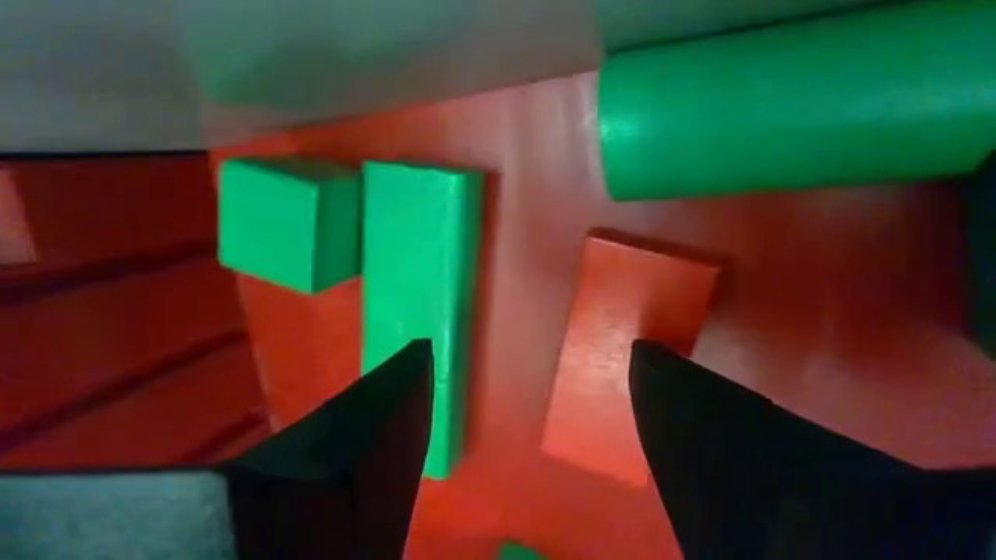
Query: A tight bounding box around the green cylinder located at x=842, y=100 must grow to also include the long green block located at x=424, y=199. Which side edge has to be pushed outward, the right or left one?
Result: left
Query: Which appears later when sweeping across the photo from left to right, the green cylinder located at x=842, y=100 or the long green block located at x=424, y=199?
Result: the green cylinder
Query: If the camera fired its flash, would the green cylinder located at x=842, y=100 catch more of that light than the red block located at x=645, y=288?
Result: yes
